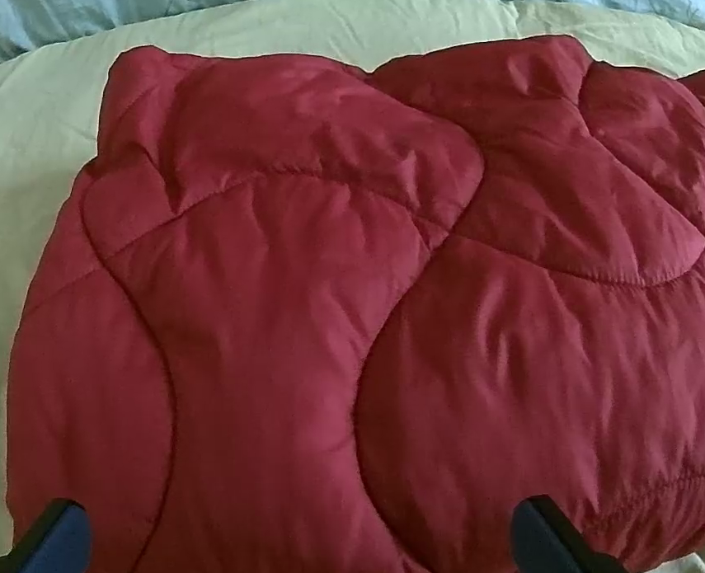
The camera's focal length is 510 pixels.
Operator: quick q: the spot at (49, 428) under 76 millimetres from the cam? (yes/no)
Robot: No
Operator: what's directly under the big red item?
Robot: a pale, light-coloured sheet
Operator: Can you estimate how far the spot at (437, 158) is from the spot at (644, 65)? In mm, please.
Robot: They're about 467 millimetres apart.
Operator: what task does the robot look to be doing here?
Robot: It looks like it's handling or folding a soft padded item laid out on a bed.
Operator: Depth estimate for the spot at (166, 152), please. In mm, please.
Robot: I'd say 251 millimetres.
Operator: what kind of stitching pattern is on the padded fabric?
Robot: curved, wavy quilting lines
